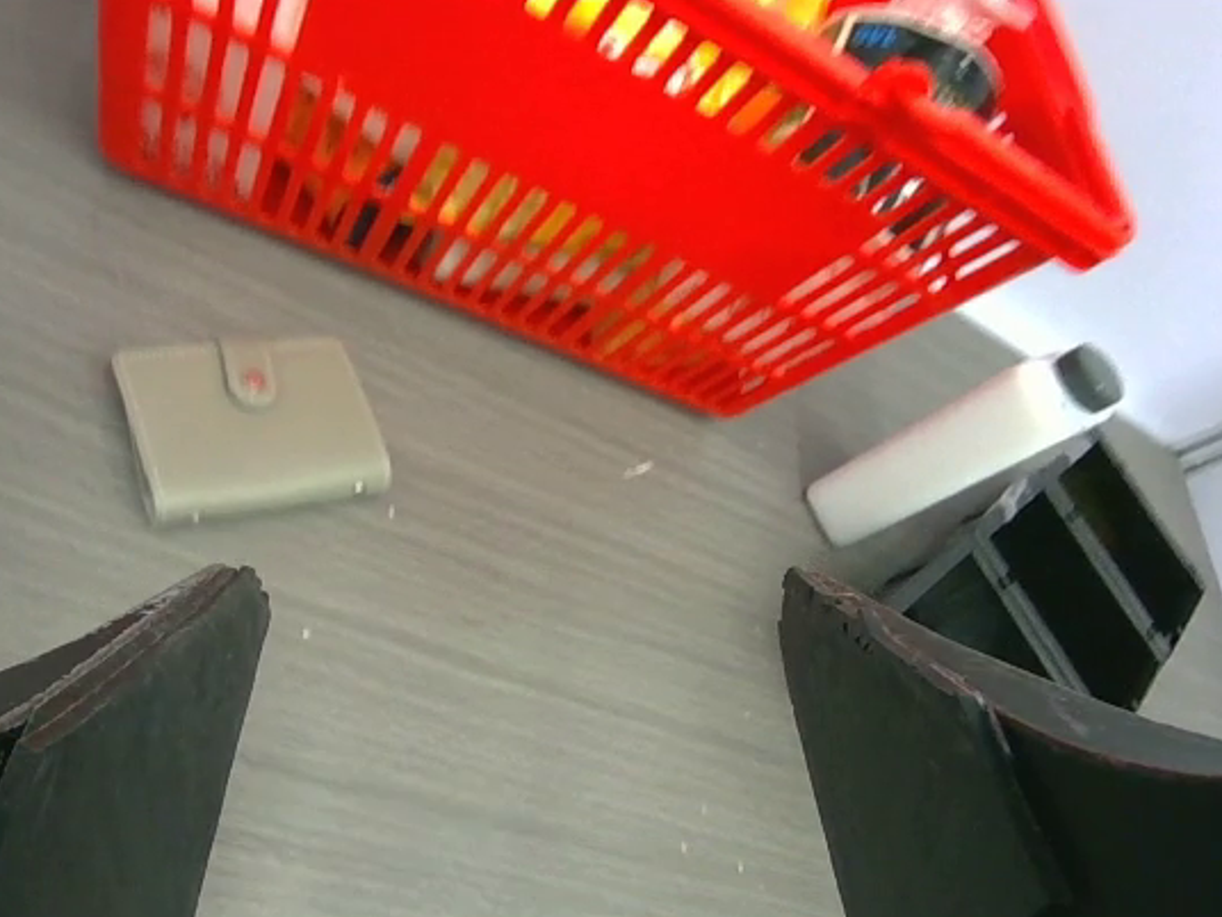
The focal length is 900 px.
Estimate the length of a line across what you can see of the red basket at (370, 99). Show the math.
Physical size: about 44.7 cm
Opposite edges: (131, 172), (1111, 172)
Size in pixels = 1111 - 131 = 980 px
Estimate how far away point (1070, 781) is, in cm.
7.0
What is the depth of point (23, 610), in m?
0.320
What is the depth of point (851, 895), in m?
0.118
